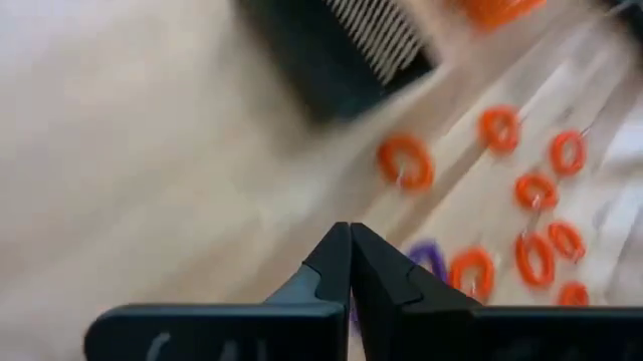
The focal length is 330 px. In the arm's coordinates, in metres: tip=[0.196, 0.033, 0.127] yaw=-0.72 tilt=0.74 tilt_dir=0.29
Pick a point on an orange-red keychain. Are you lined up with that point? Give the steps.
Orange-red keychain: pixel (400, 144)
Where the gripper would land if lowered vertically: (256, 256)
Gap right in the image ≈ 0.123 m
Gap up in the image ≈ 0.099 m
Image right, in the arm's axes = (cos(yaw), sin(yaw)) = (cos(-0.72), sin(-0.72)) = (0.752, -0.659)
Image up, in the arm's axes = (-sin(yaw), cos(yaw)) = (0.659, 0.752)
Move = gap right × image right + gap up × image up = 0.123 × (0.752, -0.659) + 0.099 × (0.659, 0.752) = (0.158, -0.007) m
Goal = tip + move = (0.196, 0.033) + (0.158, -0.007) = (0.354, 0.026) m
Distance to move = √(0.158² + (-0.007)²) = 0.158 m
Lined up (within 0.02 m)? 0.158 ≥ 0.02, so no
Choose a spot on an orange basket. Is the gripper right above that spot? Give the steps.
Orange basket: pixel (500, 15)
Where the gripper would land if lowered vertically: (256, 256)
Gap right in the image ≈ 0.244 m
Gap up in the image ≈ 0.258 m
Image right, in the arm's axes = (cos(yaw), sin(yaw)) = (cos(-0.72), sin(-0.72)) = (0.752, -0.659)
Image up, in the arm's axes = (-sin(yaw), cos(yaw)) = (0.659, 0.752)
Move = gap right × image right + gap up × image up = 0.244 × (0.752, -0.659) + 0.258 × (0.659, 0.752) = (0.354, 0.033) m
Goal = tip + move = (0.196, 0.033) + (0.354, 0.033) = (0.550, 0.066) m
Distance to move = √(0.354² + 0.033²) = 0.356 m
Lined up (within 0.02 m)? 0.356 ≥ 0.02, so no
